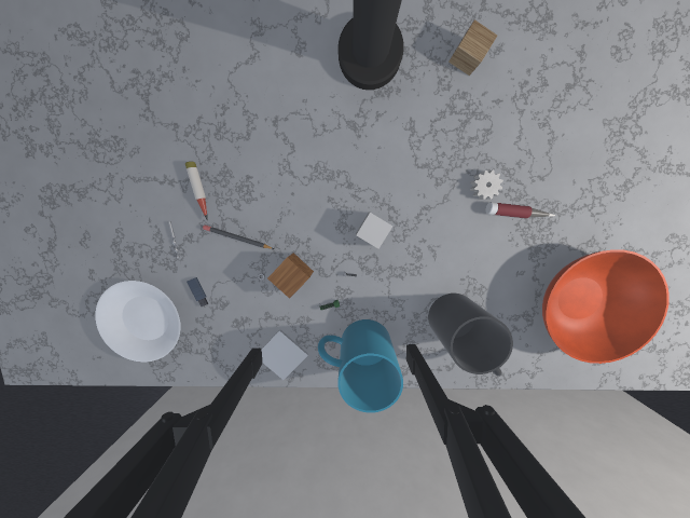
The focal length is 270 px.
**Question:** Along the gripper's pointing direction, would the pencil seen at (x=236, y=236) lie beyond a 0.4 m advance? Yes or no?
**Answer:** No.

**Question:** Estimate how far the pencil seen at (x=236, y=236) sits to the left or right of the gripper tips.
**Answer:** 0.164 m left.

**Question:** What is the depth gap between the gripper fingertips and the block seen at (x=373, y=230), along the approach direction only?
**Answer:** 0.220 m.

**Question:** How much left-right adjustment before the fingers are lined up with the tile seen at (x=283, y=354)?
**Answer:** 0.099 m left.

**Question:** What is the forward (approach-axis) distance from the jaw tips to the mug seen at (x=366, y=373)?
**Answer:** 0.228 m.

**Question:** distance left right from fingers to the cube seen at (x=290, y=275)?
**Answer:** 0.073 m left.

**Question:** how far r the fingers from the plug seen at (x=197, y=291)
**Answer:** 0.349 m.

